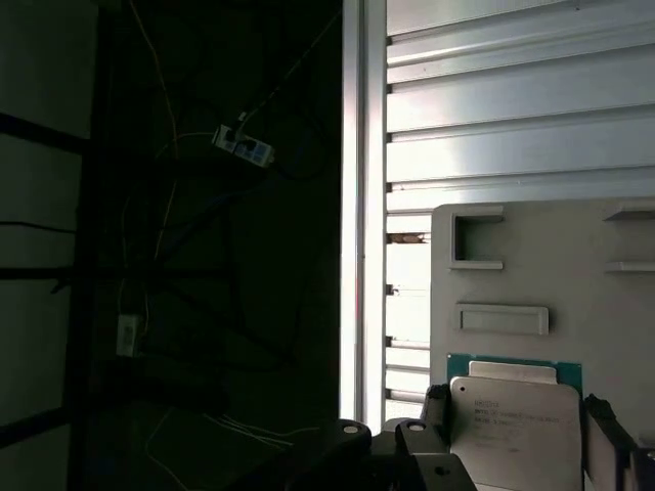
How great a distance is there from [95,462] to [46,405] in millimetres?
291

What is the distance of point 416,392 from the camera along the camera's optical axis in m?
0.291

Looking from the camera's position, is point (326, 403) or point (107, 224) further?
point (107, 224)

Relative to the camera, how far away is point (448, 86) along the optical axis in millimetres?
294

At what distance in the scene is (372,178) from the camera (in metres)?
0.310

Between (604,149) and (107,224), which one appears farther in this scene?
(107,224)

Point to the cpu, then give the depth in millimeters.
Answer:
(512, 410), 137 millimeters

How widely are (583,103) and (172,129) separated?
1355 millimetres

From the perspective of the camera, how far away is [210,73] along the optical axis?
133.3 centimetres

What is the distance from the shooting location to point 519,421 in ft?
0.442

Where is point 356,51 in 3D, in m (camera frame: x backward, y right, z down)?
(-0.316, 0.024, -0.158)

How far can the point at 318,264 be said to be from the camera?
1.174 meters

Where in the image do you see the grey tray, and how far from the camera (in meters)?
(553, 277), 0.260 meters

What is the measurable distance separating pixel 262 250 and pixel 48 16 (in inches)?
38.76

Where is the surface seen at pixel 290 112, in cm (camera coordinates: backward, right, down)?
(-122.0, -10.7, -42.6)

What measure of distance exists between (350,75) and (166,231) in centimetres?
118.8

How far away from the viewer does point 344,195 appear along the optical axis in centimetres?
31.5

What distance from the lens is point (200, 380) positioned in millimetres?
1287
